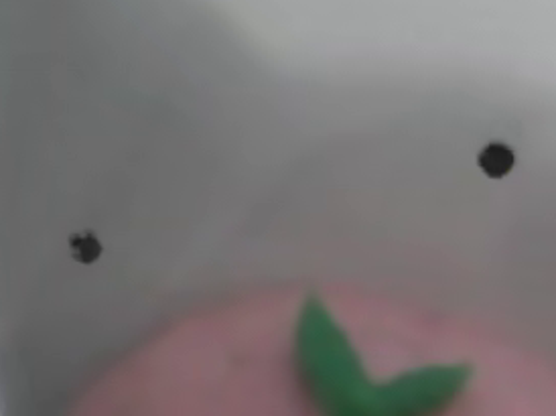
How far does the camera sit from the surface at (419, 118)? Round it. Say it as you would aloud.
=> Eleven centimetres
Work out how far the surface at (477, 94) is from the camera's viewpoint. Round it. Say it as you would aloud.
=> Eleven centimetres
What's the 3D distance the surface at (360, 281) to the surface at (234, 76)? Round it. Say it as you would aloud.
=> Three centimetres
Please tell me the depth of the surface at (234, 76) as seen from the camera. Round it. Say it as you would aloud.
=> Eleven centimetres
